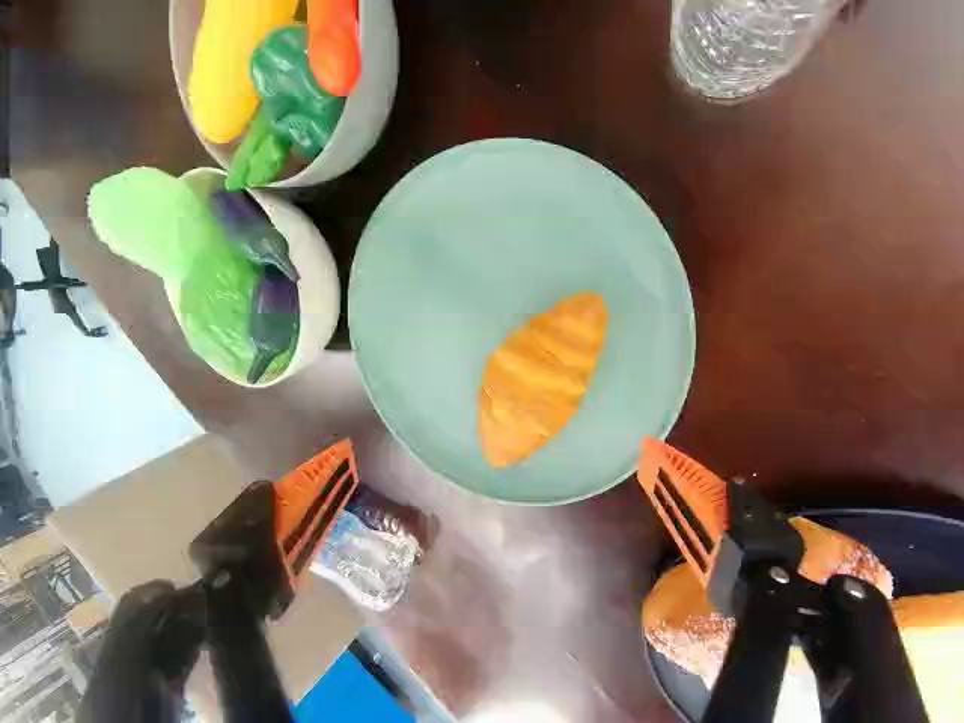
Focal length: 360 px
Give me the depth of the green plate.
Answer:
252 mm
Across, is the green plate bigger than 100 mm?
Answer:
Yes
